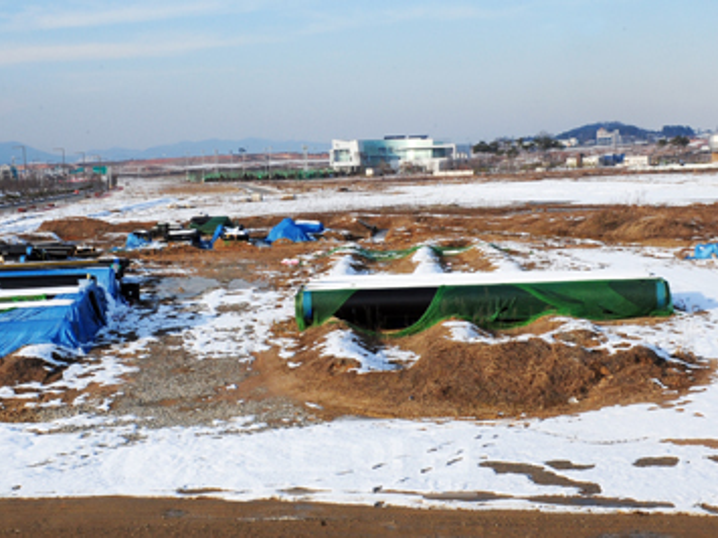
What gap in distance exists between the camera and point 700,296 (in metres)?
19.1

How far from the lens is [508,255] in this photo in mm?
25701

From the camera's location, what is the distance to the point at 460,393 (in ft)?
40.1

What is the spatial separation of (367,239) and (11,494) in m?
29.8

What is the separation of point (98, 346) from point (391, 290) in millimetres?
5745

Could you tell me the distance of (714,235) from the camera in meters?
33.5

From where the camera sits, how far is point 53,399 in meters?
12.5

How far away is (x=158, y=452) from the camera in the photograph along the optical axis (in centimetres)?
989

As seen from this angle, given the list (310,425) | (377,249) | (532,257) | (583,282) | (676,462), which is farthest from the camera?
(377,249)

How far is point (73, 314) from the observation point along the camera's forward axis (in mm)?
15861

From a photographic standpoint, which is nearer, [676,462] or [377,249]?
[676,462]

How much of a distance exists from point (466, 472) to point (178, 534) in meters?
3.11

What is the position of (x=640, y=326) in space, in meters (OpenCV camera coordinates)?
(5.19, 1.07, 16.26)

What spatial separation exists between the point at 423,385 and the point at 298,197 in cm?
6336

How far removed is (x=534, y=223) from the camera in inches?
1540

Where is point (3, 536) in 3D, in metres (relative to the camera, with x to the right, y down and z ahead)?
(-3.19, 2.40, 7.42)

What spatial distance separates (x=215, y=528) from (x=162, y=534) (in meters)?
0.47

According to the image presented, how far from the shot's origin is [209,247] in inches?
1382

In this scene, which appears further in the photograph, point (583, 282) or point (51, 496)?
point (583, 282)

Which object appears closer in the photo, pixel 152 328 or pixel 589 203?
pixel 152 328

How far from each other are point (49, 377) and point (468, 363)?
677 cm

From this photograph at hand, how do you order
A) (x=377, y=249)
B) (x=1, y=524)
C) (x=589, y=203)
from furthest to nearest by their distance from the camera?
(x=589, y=203) → (x=377, y=249) → (x=1, y=524)

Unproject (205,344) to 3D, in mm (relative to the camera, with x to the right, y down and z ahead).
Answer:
(-2979, 1468, 16318)
